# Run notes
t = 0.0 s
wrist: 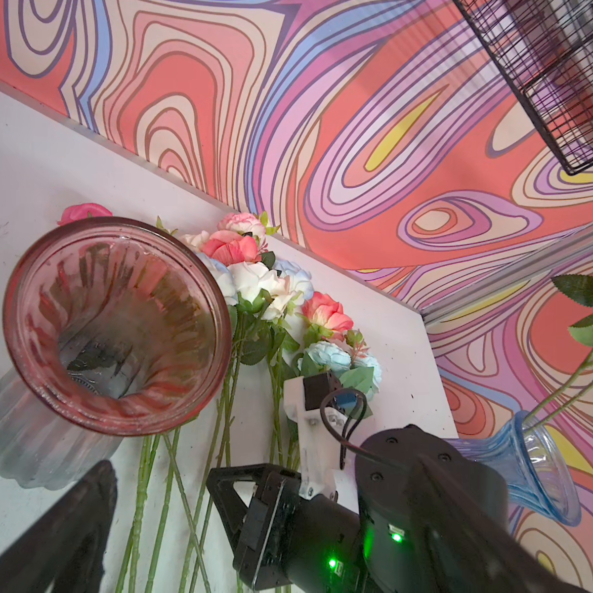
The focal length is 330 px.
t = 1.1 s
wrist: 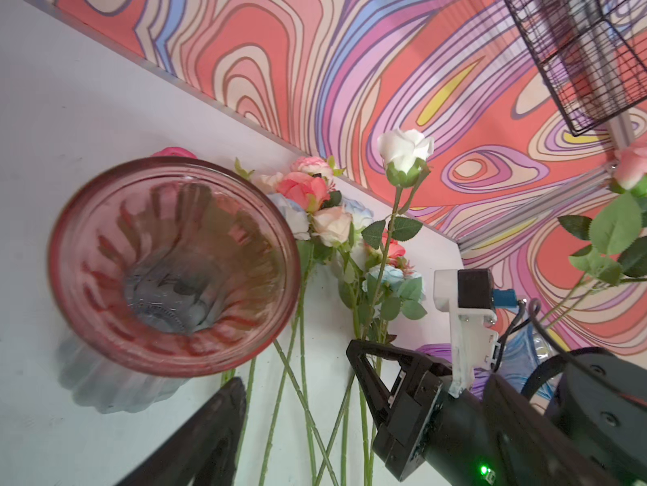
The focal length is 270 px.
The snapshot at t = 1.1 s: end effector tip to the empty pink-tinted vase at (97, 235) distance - 12.1 centimetres
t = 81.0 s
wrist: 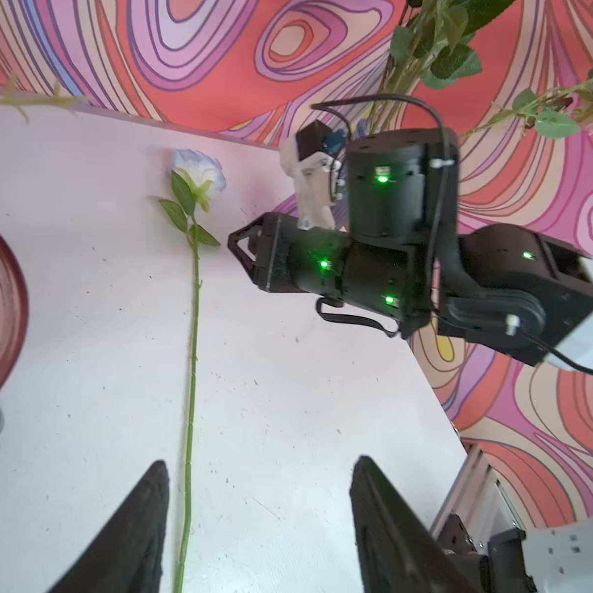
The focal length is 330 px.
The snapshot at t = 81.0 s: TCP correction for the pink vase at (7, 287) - Left by 8.9 centimetres / up by 3.5 centimetres
